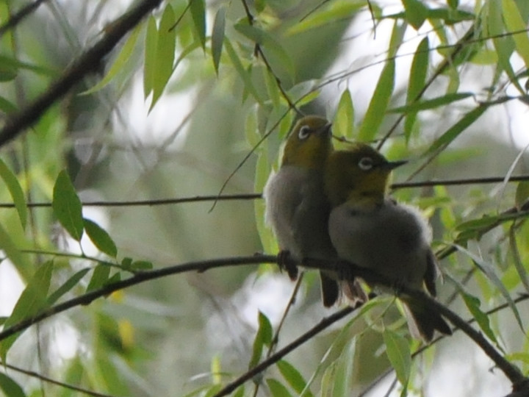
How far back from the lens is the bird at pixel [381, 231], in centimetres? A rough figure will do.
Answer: The bird at pixel [381, 231] sits about 74 cm away.
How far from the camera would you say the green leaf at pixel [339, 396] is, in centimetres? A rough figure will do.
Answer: 60 cm.
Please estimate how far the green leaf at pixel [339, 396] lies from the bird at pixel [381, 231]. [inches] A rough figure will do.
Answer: My estimate is 6 in.
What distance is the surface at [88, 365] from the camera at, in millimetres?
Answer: 790 mm or so.
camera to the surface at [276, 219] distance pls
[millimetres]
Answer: Depth: 775 mm.
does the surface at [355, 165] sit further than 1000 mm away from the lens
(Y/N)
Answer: N
